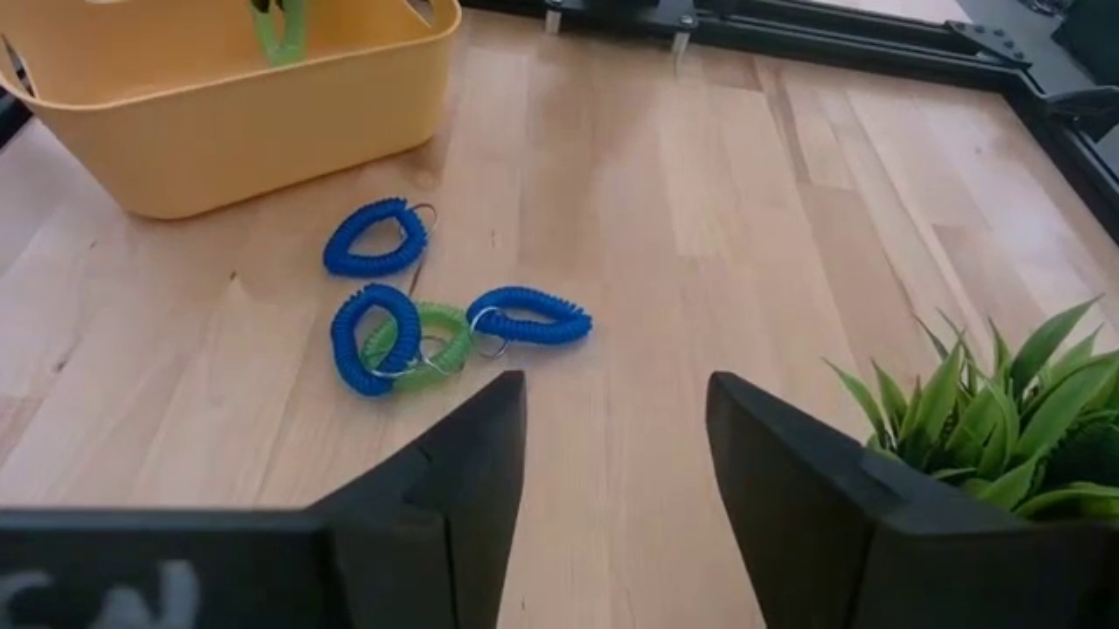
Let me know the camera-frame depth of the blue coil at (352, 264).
About 28.6 centimetres
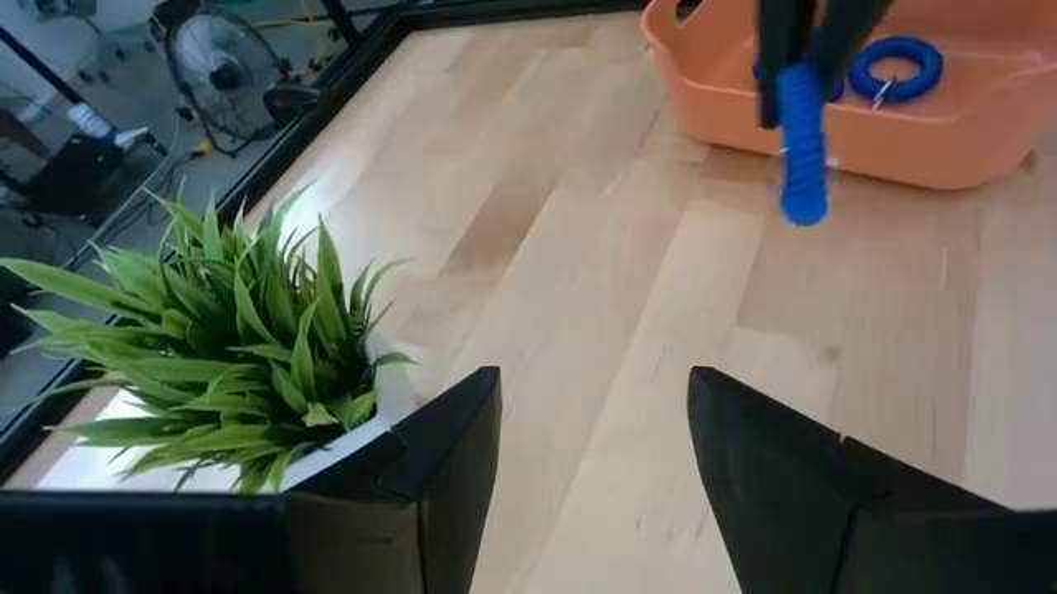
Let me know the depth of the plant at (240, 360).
About 18.8 centimetres
